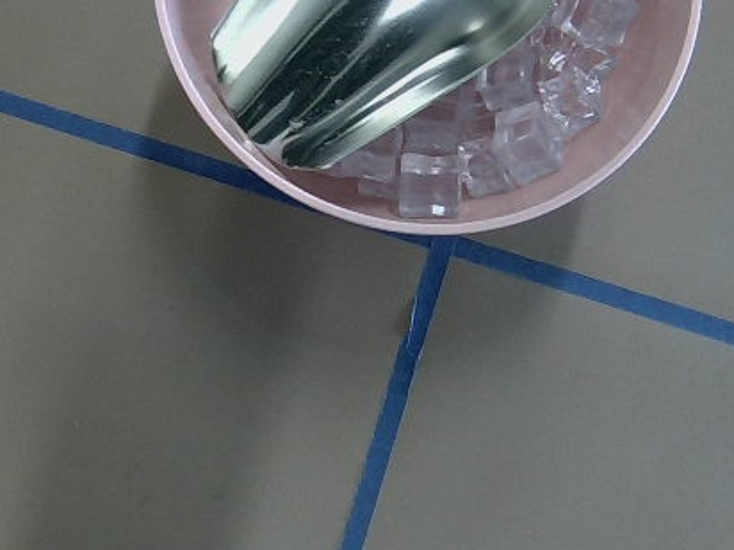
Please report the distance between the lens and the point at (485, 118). 34.1 cm
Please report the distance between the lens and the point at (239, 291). 37.6 cm
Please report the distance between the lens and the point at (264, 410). 37.4 cm
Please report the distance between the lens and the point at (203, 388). 37.2 cm
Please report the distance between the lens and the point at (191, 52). 30.5 cm
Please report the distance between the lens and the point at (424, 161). 33.8 cm
